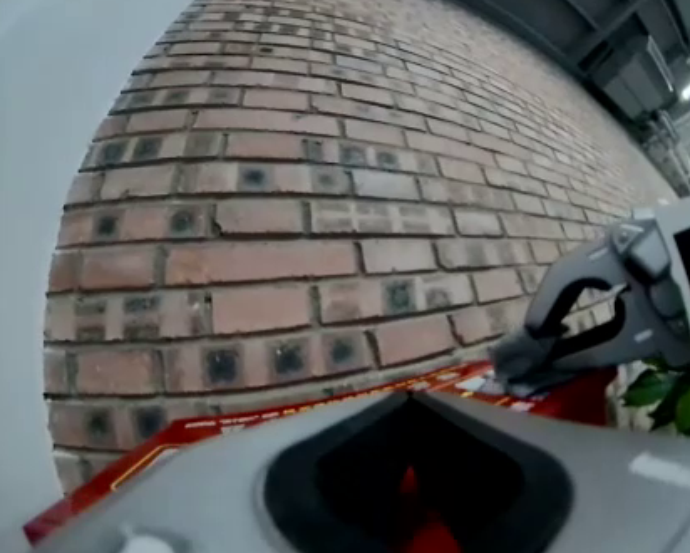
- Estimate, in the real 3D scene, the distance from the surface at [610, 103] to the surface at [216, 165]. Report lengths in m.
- Somewhere around 3.72 meters.
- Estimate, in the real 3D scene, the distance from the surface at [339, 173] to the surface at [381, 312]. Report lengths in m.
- Somewhere around 0.22 meters.
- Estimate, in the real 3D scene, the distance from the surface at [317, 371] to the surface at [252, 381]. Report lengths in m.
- Somewhere around 0.07 meters.
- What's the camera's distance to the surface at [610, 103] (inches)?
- I'd say 58 inches.
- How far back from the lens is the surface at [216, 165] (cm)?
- Depth: 33 centimeters.
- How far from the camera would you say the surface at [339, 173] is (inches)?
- About 15 inches.
